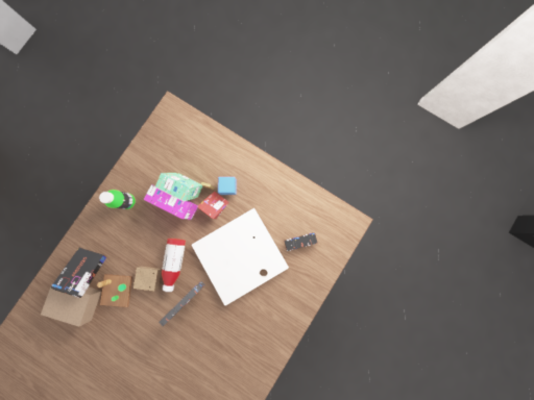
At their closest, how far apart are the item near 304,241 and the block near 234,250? 1 inch
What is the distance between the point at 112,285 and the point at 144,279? 4 inches
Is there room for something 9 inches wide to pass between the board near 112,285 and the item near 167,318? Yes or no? No
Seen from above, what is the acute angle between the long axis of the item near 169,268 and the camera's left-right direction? 82 deg
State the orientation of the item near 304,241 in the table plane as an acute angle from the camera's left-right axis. 15 deg
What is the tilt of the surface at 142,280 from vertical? 90 deg
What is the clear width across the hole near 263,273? 1 inch
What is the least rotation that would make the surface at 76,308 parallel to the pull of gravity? 90 deg
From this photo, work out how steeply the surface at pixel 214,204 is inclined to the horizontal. 37 deg
